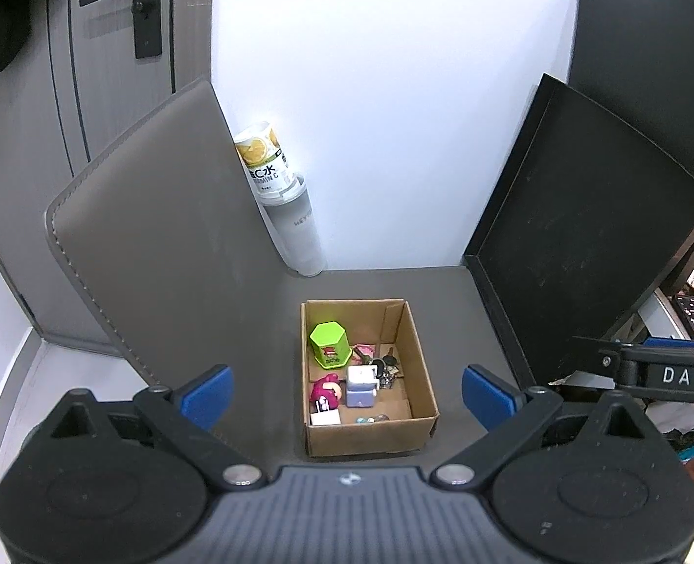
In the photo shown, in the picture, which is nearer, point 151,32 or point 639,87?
point 639,87

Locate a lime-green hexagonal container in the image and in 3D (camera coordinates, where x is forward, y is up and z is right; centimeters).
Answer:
(328, 343), at (52.0, -8.7, -2.6)

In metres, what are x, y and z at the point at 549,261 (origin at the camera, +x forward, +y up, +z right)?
(0.527, 0.033, 0.319)

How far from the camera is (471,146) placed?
0.579 m

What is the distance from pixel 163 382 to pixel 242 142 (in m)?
0.361

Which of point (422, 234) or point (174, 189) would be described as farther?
point (422, 234)

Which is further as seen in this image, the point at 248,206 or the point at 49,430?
the point at 248,206

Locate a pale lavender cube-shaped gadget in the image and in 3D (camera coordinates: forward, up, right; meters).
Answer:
[362,390], at (0.486, -0.145, 0.020)

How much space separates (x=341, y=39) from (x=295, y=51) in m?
0.068

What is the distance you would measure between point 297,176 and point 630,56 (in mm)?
552

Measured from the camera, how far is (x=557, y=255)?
1.668 feet

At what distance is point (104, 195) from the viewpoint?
0.223 meters

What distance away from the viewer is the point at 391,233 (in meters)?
0.694

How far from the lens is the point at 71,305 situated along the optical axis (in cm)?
87.0

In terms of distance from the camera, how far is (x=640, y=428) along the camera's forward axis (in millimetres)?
64

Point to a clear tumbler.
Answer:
[293, 228]

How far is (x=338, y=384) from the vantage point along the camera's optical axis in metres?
0.520

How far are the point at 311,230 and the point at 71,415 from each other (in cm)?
56.4

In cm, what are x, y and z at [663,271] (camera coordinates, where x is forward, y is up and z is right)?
(31.0, 1.3, 36.0)

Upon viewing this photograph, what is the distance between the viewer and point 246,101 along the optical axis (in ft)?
1.655
